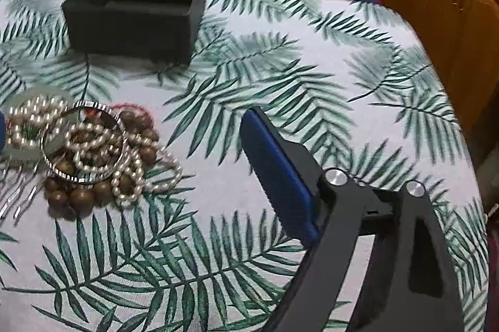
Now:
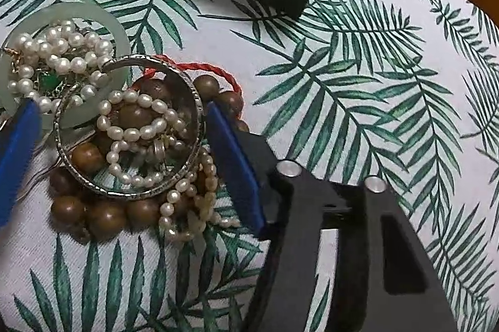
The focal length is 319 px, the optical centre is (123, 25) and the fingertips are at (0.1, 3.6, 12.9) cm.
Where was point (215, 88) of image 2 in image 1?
[132, 115]
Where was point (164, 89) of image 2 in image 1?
[100, 120]
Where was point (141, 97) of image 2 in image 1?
[87, 126]
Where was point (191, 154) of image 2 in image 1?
[122, 150]
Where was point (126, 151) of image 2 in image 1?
[85, 158]
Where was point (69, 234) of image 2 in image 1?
[62, 217]
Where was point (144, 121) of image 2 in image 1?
[91, 139]
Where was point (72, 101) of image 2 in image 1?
[48, 138]
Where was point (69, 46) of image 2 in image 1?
[40, 109]
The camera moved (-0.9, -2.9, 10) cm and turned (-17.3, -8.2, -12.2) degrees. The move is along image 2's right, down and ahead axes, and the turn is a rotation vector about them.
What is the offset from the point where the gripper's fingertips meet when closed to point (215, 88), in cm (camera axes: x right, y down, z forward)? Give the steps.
In image 1: (132, 115)
Lens distortion: small
Without the rotation = (132, 115) rotated by (17.3, 8.2, 12.2) degrees = (168, 22)
Disparity in y = 22 - 88 = -66 px
Pixels from centre = 22 - 25 = -3 px
Depth = (focal length * move down - pixels from centre * move ahead) / disparity = (319 * (-2.9) - (-3) * 10) / (-66) = (-925.1 - (-30)) / (-66) = -895.1 / (-66) = 13.6 cm
Right of the camera: about 4.1 cm
Down from the camera: about 2.8 cm
From the fingertips = (right, down, depth) - fingertips = (4.1, 2.8, 13.6) - (0.1, 3.6, 12.9) = (4.0, -0.8, 0.7) cm
Between the fingers? maybe
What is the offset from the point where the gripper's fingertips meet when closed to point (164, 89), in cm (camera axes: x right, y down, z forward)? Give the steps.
In image 1: (100, 120)
Lens distortion: small
Without the rotation = (100, 120) rotated by (17.3, 8.2, 12.2) degrees = (137, 20)
Disparity in y = 20 - 89 = -69 px
Pixels from centre = 20 - 25 = -5 px
Depth = (focal length * move down - pixels from centre * move ahead) / disparity = (319 * (-2.9) - (-5) * 10) / (-69) = (-925.1 - (-50)) / (-69) = -875.1 / (-69) = 12.7 cm
Right of the camera = (x - centre x) * depth / focal length = (164 - 123) * 12.7 / 319 = 1.6 cm
Down from the camera = (y - centre y) * depth / focal length = (89 - 25) * 12.7 / 319 = 2.5 cm
From the fingertips = (right, down, depth) - fingertips = (1.6, 2.5, 12.7) - (0.1, 3.6, 12.9) = (1.5, -1.1, -0.2) cm
Between the fingers? maybe
